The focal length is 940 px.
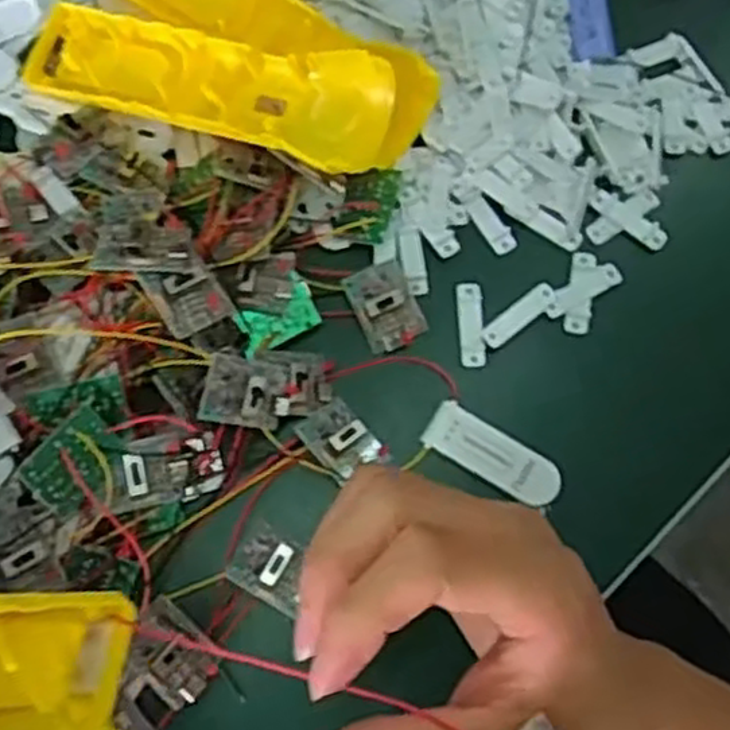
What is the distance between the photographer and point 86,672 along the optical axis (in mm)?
274

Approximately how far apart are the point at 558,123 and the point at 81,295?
219 millimetres

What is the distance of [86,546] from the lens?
0.37 meters

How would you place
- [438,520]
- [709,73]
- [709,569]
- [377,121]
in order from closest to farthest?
[438,520] → [377,121] → [709,73] → [709,569]

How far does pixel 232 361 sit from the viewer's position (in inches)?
14.31

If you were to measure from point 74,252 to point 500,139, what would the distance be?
18.7 centimetres

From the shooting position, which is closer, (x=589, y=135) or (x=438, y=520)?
(x=438, y=520)

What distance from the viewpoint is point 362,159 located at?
391 millimetres

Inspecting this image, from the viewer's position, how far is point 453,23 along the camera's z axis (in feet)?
1.36

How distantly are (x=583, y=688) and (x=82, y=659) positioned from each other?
0.14 meters

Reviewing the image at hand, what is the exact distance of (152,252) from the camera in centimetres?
35.9

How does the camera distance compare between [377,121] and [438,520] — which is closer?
[438,520]

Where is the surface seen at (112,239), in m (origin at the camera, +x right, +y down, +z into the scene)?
(-0.098, -0.049, 0.363)

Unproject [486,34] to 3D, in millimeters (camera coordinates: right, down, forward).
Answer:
(55, -150, 416)

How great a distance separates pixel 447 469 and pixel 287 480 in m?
0.07

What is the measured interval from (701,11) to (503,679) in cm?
32.8

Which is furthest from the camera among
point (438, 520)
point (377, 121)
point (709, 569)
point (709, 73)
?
point (709, 569)

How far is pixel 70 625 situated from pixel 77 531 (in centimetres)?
10.6

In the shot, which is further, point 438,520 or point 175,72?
point 175,72

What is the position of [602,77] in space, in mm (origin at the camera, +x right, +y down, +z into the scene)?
(110, -133, 425)

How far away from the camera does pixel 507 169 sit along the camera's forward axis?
41.0cm

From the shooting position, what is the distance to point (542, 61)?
419 mm

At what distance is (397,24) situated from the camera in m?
0.42
